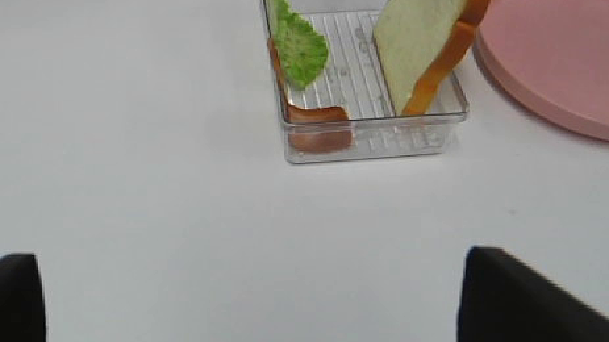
The forward offset of the lettuce at pixel 300,48 from the gripper's fingertips along the tool axis is 42 centimeters.
With the gripper as reference, the lettuce at pixel 300,48 sits to the right.
